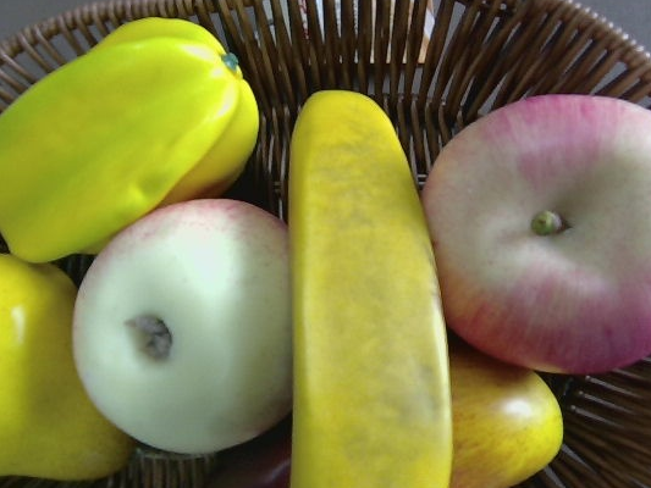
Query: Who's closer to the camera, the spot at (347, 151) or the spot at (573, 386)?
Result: spot at (347, 151)
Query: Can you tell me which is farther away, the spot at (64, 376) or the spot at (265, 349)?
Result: spot at (64, 376)
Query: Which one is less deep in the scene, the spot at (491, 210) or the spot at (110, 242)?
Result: spot at (491, 210)
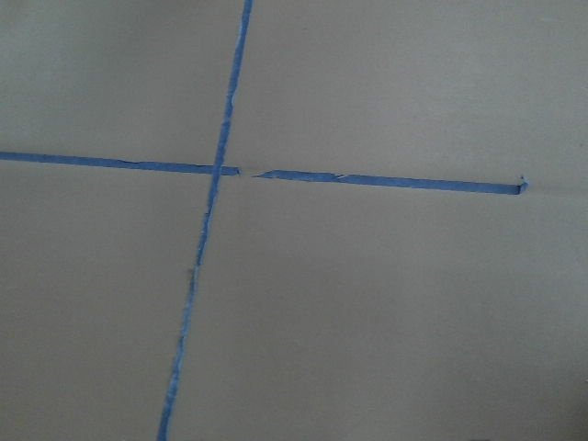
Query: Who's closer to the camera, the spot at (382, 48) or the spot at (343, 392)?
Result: spot at (343, 392)
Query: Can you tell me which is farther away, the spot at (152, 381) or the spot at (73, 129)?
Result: spot at (73, 129)
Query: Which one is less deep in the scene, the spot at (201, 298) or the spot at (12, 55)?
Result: spot at (201, 298)
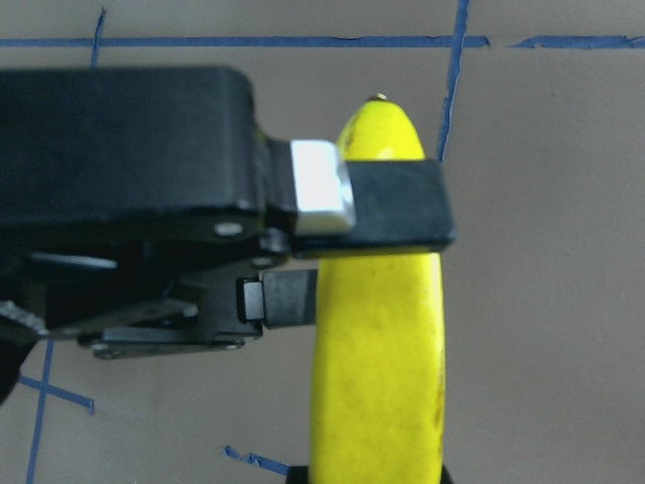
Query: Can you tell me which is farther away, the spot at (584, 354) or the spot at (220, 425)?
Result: spot at (220, 425)
